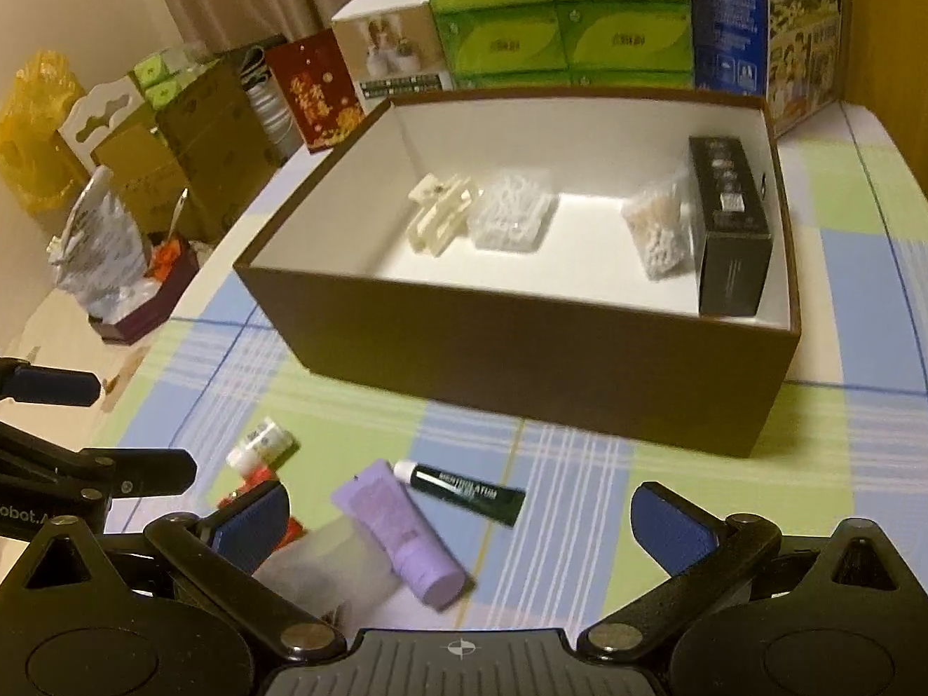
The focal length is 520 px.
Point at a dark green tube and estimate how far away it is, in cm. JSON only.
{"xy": [462, 489], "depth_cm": 30.8}
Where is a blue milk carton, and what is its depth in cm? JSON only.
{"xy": [763, 1], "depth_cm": 33.3}
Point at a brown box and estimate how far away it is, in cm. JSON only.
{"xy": [532, 366], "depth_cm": 28.7}
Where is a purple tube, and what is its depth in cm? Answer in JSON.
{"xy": [403, 530], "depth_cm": 28.5}
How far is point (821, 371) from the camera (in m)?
0.300
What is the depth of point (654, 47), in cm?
43.1
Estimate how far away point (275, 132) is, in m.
1.429
